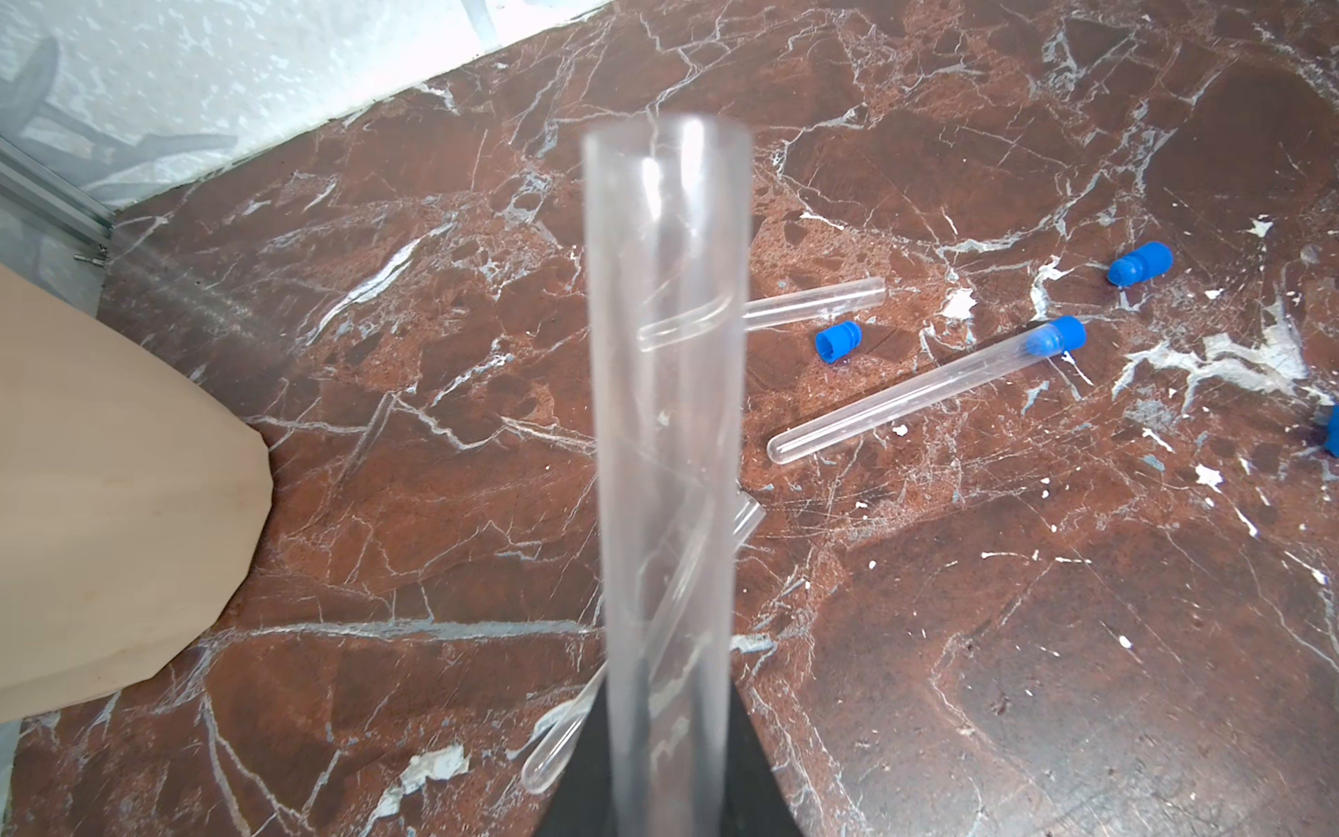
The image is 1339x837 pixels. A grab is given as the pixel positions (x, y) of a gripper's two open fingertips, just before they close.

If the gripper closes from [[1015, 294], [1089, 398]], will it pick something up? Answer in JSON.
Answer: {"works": false, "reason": "off_balance"}

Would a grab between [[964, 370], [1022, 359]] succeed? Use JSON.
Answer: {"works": false, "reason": "too_narrow"}

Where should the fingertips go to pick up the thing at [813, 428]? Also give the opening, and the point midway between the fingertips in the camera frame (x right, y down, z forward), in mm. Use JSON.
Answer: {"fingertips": [[907, 361], [946, 425]], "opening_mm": 37, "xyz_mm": [130, -11, 237]}

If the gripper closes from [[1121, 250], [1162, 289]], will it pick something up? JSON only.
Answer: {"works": true}

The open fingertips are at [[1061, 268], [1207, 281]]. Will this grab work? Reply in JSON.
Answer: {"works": true}

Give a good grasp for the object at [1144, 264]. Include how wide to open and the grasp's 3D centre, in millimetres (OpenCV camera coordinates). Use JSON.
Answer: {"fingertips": [[1104, 248], [1161, 301]], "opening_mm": 36, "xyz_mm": [240, -68, 243]}

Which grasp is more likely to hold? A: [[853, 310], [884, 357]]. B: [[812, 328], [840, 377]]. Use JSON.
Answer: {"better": "B", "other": "slips"}

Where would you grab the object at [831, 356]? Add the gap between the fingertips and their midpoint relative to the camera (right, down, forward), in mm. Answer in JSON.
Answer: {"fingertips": [[821, 318], [856, 376]], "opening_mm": 37, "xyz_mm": [91, -34, 252]}

